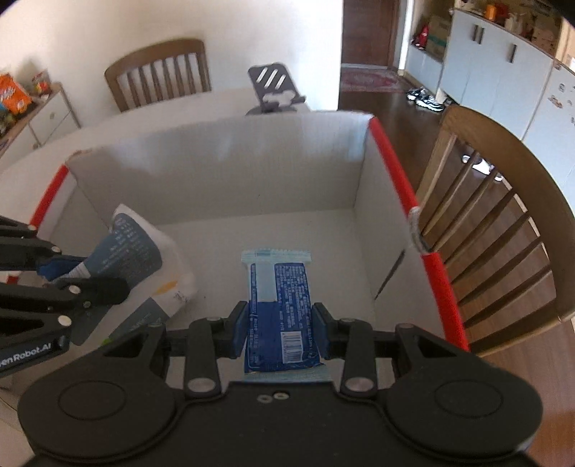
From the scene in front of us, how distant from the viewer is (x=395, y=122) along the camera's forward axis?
171.0 cm

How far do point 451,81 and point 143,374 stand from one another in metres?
2.52

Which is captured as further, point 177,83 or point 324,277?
point 177,83

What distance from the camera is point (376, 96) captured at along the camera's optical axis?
194.3cm

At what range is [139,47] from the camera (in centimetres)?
77.6

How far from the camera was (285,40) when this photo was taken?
2.865 feet

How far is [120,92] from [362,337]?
4.186 ft

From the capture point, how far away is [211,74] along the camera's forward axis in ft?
3.16

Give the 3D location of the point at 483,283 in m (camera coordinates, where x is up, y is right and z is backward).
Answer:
(-0.080, 0.423, -0.440)

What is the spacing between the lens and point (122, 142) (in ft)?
0.60

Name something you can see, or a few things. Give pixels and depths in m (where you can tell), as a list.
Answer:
- white cardboard box (216,180): 0.230 m
- sideboard (32,119)
- grey phone stand (275,86): 0.325 m

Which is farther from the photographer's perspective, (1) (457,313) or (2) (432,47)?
(2) (432,47)

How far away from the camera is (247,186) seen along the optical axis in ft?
0.78

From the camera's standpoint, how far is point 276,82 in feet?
1.07

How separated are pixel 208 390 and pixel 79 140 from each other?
2.007ft

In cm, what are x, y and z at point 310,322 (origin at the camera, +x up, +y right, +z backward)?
(-4.1, 1.6, -13.9)

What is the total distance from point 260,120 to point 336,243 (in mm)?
129

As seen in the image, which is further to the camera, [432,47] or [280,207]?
[432,47]
